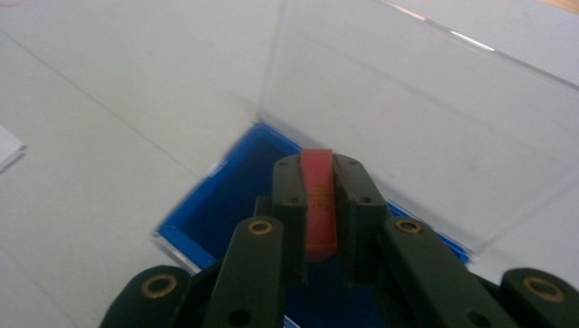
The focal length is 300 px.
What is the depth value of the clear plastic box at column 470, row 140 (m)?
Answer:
The clear plastic box at column 470, row 140 sits about 0.194 m away.
